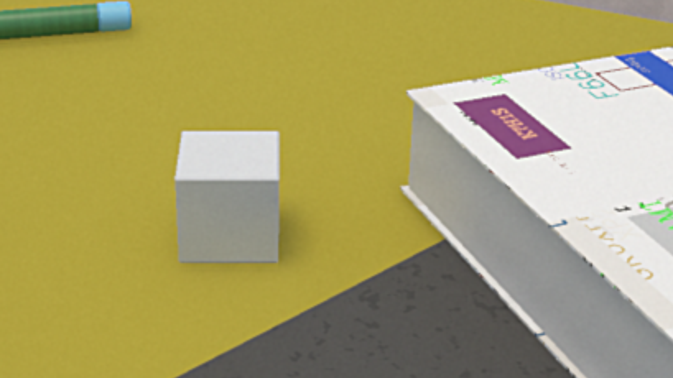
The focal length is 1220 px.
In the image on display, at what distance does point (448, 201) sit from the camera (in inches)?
14.50

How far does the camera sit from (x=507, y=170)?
1.099 ft

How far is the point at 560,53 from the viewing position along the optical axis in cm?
49.6

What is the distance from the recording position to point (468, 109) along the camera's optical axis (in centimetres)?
36.7

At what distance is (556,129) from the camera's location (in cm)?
35.7

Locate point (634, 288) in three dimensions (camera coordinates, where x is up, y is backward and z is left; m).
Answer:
(-0.023, -0.287, -0.070)

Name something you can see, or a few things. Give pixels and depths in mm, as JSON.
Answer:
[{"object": "block", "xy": [227, 198], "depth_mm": 346}]

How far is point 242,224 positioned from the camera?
0.35 m

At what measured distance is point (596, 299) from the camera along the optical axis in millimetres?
301

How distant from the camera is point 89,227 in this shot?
0.37 metres
